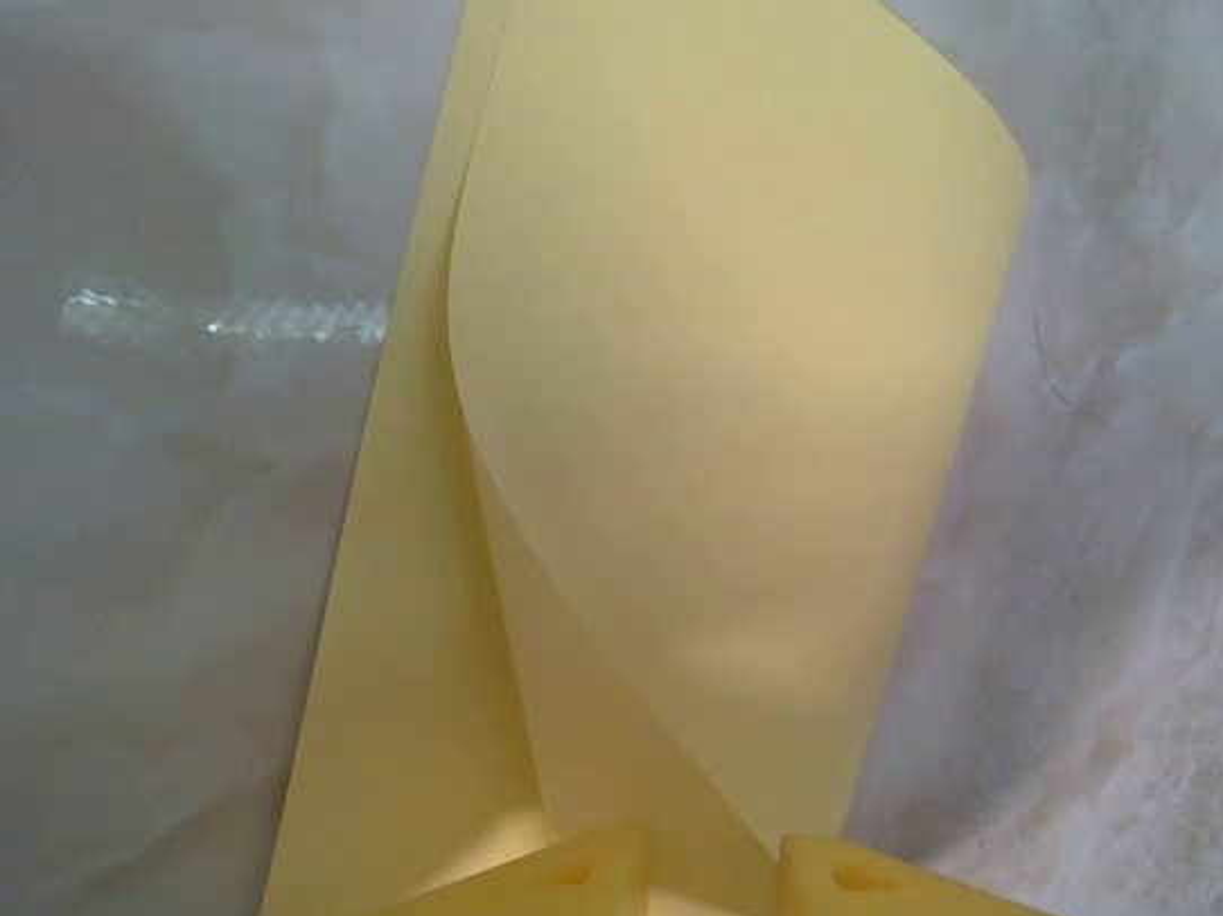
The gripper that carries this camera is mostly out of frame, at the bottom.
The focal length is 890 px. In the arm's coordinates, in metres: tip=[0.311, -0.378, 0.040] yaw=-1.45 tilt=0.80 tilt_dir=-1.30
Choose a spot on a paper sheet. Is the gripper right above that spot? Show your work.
Paper sheet: at (718, 276)
Where the gripper would land: (578, 781)
Gap right in the picture ≈ 0.024 m
Gap up in the picture ≈ 0.059 m
Picture right, in the arm's axes = (cos(yaw), sin(yaw)) = (cos(-1.45), sin(-1.45)) = (0.121, -0.993)
Picture up, in the arm's axes = (-sin(yaw), cos(yaw)) = (0.993, 0.121)
Move = gap right · picture right + gap up · picture up = 0.024 · (0.121, -0.993) + 0.059 · (0.993, 0.121) = (0.061, -0.017) m
Target = tip + move = (0.311, -0.378) + (0.061, -0.017) = (0.372, -0.395) m
Distance to move = √(0.061² + (-0.017)²) = 0.063 m
Lined up (within 0.02 m)? 0.063 ≥ 0.02, so no
